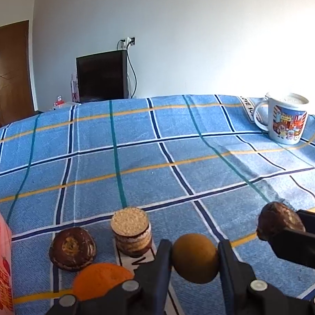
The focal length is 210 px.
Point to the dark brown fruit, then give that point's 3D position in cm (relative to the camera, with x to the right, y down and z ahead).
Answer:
(276, 221), at (6.8, 3.5, 10.3)

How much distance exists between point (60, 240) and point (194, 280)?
0.379ft

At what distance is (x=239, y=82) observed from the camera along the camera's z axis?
1110mm

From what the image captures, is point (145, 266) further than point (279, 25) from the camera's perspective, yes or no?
No

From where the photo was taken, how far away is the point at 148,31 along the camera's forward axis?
140.5 cm

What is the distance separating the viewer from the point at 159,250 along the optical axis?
0.101 meters

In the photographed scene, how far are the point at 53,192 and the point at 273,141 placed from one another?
0.406 metres

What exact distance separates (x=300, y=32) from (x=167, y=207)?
3.678 feet

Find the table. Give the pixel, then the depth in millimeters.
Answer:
[165,150], 340 millimeters

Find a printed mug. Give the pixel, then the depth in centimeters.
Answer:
[286,117], 34.6 centimeters

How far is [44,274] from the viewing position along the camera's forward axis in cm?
14.5

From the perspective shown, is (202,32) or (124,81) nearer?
(202,32)

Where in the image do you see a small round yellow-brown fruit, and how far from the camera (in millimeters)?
(195, 257), 95 millimeters

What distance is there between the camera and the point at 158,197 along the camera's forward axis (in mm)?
236

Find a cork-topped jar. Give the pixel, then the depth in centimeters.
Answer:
(130, 231), 15.8 centimeters

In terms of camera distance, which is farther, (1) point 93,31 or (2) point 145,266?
(1) point 93,31

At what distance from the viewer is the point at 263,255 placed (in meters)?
0.153

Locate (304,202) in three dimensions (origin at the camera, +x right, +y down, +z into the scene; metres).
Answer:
(0.179, 0.050, 0.208)

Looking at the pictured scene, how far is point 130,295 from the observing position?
0.067 meters

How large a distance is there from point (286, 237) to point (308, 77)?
1.102m

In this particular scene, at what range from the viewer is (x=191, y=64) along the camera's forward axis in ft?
4.203

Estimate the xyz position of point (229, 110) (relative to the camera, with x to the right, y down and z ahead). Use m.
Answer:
(0.152, -0.108, 0.434)
